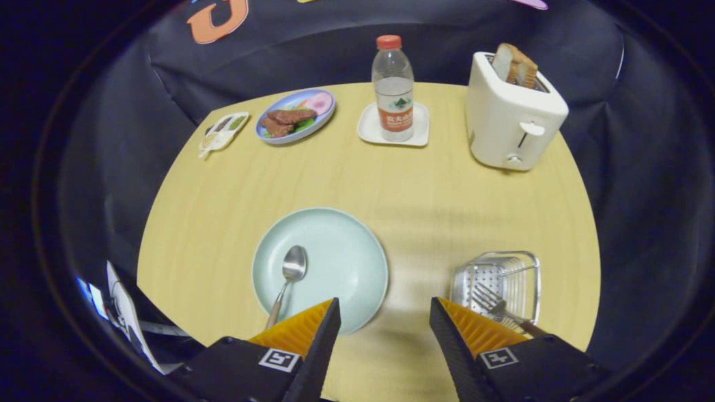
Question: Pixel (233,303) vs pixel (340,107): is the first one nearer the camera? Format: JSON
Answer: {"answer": true}

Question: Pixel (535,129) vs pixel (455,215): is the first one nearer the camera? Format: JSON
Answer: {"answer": true}

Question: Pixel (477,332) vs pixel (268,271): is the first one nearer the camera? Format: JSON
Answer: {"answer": true}

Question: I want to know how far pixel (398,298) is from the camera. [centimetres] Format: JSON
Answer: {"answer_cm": 25.3}

